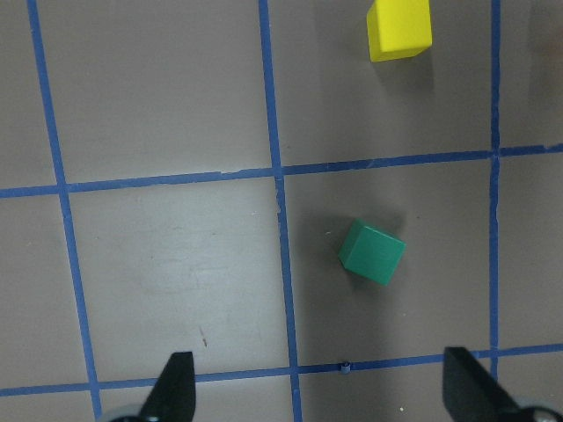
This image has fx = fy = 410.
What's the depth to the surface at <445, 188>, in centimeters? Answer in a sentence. Seen from the camera, the surface at <445, 188> lies at a depth of 45.6 centimeters.
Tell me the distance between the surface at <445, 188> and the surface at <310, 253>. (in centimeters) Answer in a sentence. A straight line from the surface at <445, 188> to the surface at <310, 253> would be 16.8 centimeters long.
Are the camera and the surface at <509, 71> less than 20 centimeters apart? No
